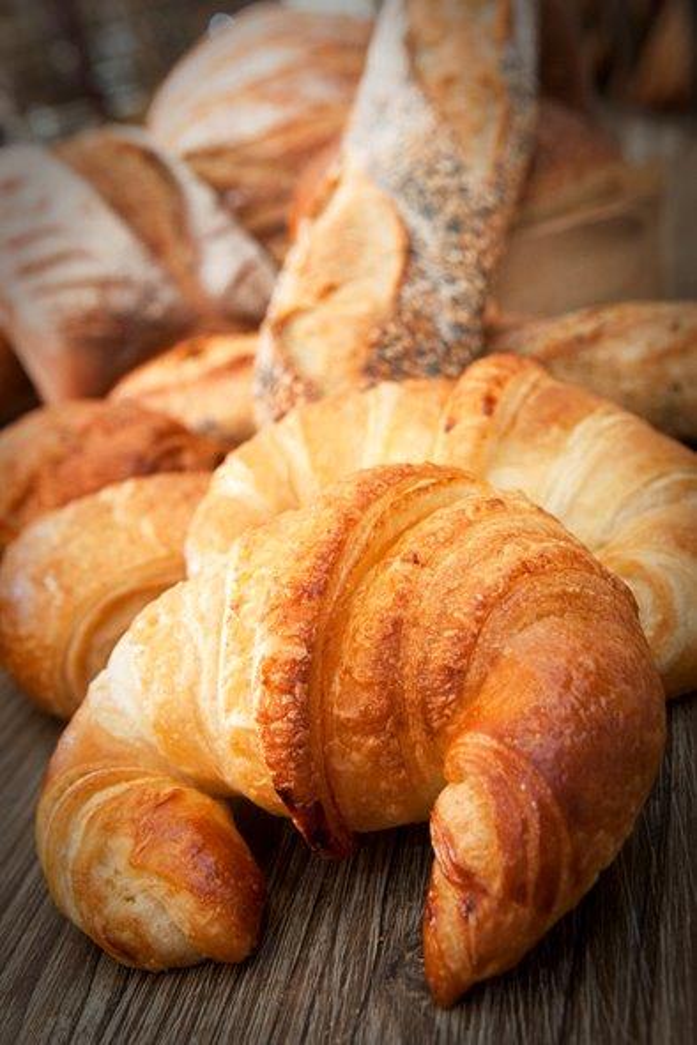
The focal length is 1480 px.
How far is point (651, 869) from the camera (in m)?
0.346
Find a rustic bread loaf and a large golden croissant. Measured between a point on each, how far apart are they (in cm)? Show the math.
Rustic bread loaf: at (200, 386), depth ≈ 57.1 cm
Large golden croissant: at (361, 725), depth ≈ 34.3 cm
Gap in the image plane ≈ 11.6 cm
Depth gap = 57.1 − 34.3 = 22.8 cm
Straight-line distance = √(gap in the image plane² + depth gap²) = √(11.6² + 22.8²) = 25.6 cm
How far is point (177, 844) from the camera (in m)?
0.350
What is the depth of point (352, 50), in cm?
64.2
